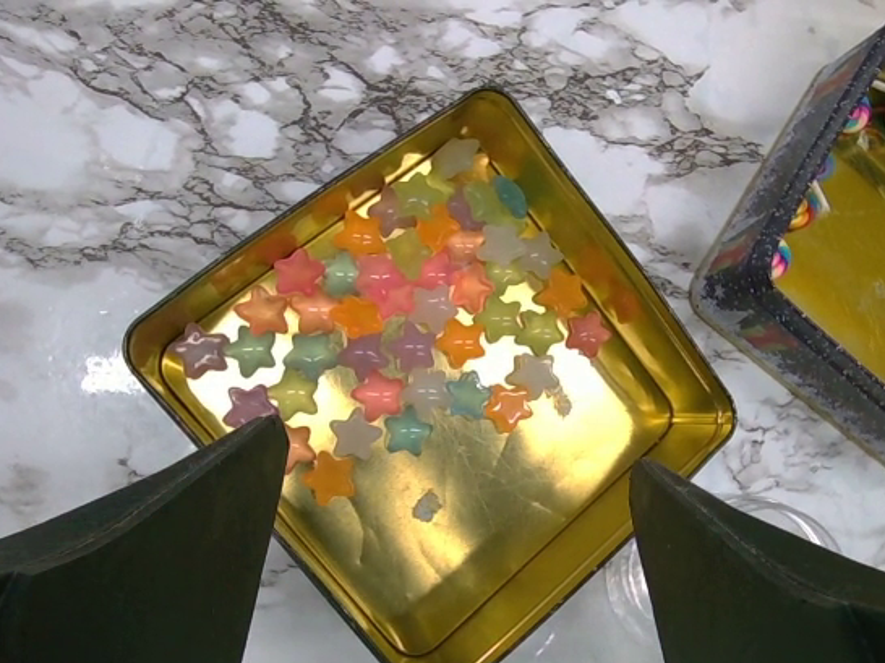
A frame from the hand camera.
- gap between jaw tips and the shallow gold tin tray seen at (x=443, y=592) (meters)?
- 0.143 m
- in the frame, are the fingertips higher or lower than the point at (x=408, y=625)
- higher
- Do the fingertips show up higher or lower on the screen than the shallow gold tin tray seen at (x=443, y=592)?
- higher
